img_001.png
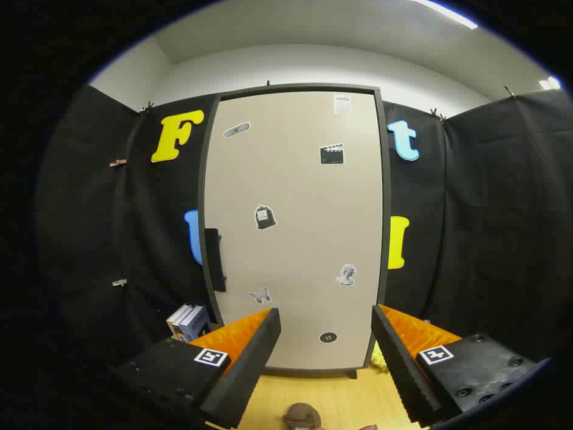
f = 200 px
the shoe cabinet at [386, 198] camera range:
37 centimetres
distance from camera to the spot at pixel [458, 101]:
88 centimetres
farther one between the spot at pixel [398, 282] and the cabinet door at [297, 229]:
The spot at pixel [398, 282]
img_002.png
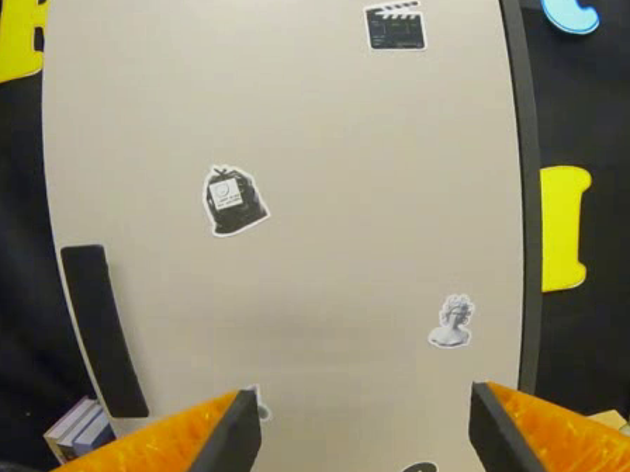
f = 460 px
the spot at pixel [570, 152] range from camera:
84 centimetres
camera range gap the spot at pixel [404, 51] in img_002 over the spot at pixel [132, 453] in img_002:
19 centimetres
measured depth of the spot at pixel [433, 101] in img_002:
31 centimetres
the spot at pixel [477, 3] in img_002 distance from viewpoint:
30 centimetres
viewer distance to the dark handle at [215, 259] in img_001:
43 centimetres
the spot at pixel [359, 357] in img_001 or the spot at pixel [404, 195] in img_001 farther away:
The spot at pixel [404, 195] in img_001
